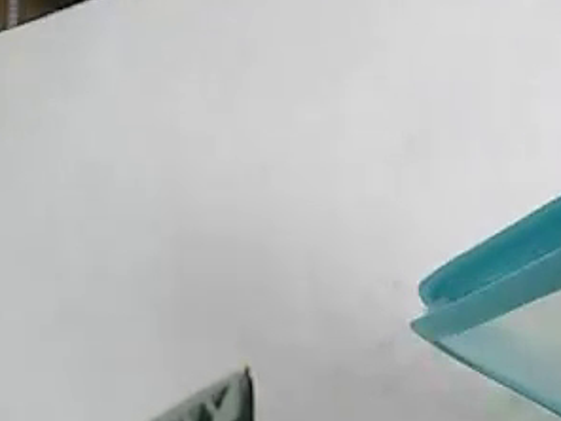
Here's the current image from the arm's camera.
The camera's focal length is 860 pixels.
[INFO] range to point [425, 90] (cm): 38.7
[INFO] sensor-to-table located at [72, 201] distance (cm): 40.0
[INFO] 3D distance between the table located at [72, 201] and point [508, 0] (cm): 22.2
